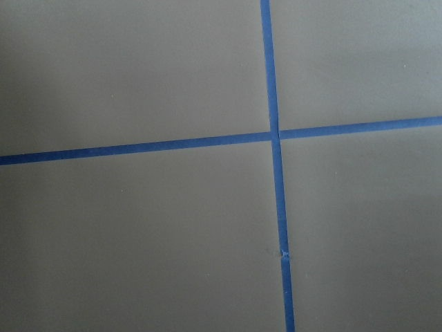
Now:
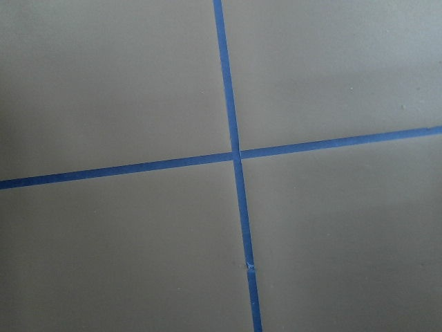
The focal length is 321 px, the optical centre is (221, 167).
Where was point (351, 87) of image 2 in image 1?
[405, 65]
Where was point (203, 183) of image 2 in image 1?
[238, 164]
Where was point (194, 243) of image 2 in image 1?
[226, 228]
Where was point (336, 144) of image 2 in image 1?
[384, 127]
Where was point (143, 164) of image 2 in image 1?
[175, 142]
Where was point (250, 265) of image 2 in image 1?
[284, 253]
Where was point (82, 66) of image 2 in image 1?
[111, 32]
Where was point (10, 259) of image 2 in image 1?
[31, 236]
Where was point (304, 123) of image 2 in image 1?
[350, 103]
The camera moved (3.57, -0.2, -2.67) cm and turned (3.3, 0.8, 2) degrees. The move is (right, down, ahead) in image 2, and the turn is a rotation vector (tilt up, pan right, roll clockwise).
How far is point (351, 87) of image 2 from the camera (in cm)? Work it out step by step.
Same point in image 1: (405, 65)
Lens distortion: small
Corrected for the turn = (405, 65) rotated by (-3.3, -0.8, -2) degrees = (393, 80)
Shift in x = 393 - 351 = 42 px
Pixels from centre = 393 - 221 = 172 px
Depth = (focal length · move right - pixels from centre · move ahead) / shift = (321 · 3.57 - 172 · (-2.67)) / 42 = (1145.97 - (-459.24)) / 42 = 1605.21 / 42 = 38.2 cm
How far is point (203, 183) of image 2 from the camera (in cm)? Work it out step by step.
Same point in image 1: (238, 164)
Lens distortion: small
Corrected for the turn = (238, 164) rotated by (-3.3, -0.8, -2) degrees = (234, 182)
Shift in x = 234 - 203 = 31 px
Pixels from centre = 234 - 221 = 13 px
Depth = (focal length · move right - pixels from centre · move ahead) / shift = (321 · 3.57 - 13 · (-2.67)) / 31 = (1145.97 - (-34.71)) / 31 = 1180.68 / 31 = 38.1 cm
